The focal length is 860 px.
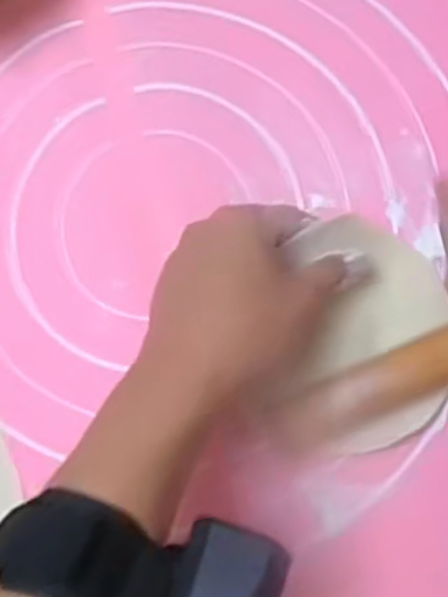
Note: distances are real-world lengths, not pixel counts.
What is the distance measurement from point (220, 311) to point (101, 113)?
0.176 m

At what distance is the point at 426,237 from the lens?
44.6 cm

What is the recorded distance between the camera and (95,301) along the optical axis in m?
0.452

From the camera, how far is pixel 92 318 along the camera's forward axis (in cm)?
45.1

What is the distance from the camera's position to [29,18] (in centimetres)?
47.8

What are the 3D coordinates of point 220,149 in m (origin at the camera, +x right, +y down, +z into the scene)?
(-0.002, -0.081, 0.461)

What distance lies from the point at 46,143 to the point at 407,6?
0.215 m

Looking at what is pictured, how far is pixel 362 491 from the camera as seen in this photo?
0.427m

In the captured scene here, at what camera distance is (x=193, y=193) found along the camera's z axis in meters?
0.461

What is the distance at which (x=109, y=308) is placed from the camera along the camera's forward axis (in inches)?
17.76

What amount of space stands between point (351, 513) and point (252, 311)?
0.444 ft

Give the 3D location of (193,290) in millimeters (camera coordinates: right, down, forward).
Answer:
(-12, -4, 358)

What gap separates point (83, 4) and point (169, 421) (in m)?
0.267

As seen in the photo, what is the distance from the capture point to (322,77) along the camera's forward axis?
1.516 feet

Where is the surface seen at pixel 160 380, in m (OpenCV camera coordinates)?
(-0.024, 0.030, 0.333)

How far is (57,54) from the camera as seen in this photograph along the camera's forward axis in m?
0.477

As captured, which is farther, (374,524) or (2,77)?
(2,77)

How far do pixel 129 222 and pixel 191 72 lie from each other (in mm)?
91

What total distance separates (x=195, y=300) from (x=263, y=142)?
140 mm
